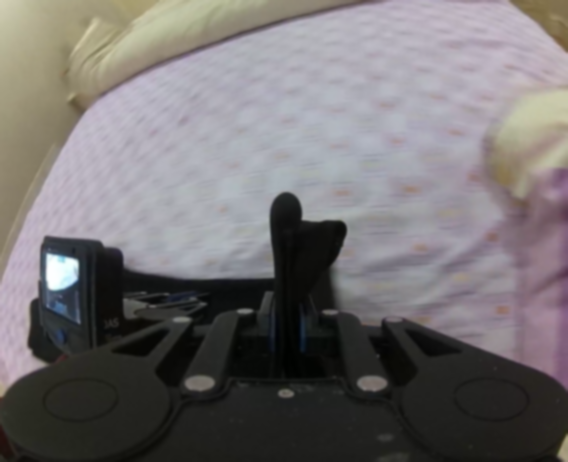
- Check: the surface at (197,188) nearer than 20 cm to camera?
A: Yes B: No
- B: No
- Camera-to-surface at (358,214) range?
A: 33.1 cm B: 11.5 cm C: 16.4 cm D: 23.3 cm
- A: 33.1 cm
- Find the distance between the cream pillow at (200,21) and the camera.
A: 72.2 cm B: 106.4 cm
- A: 72.2 cm
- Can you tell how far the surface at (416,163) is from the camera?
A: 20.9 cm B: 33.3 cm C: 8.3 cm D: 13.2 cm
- B: 33.3 cm
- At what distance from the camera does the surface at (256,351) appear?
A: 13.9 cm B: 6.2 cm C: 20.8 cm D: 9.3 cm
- D: 9.3 cm
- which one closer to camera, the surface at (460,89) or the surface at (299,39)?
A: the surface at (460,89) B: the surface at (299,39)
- A: the surface at (460,89)
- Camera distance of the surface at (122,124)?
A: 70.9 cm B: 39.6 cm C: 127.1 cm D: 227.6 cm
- A: 70.9 cm
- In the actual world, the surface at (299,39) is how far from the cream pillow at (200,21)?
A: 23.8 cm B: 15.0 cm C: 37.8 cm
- C: 37.8 cm
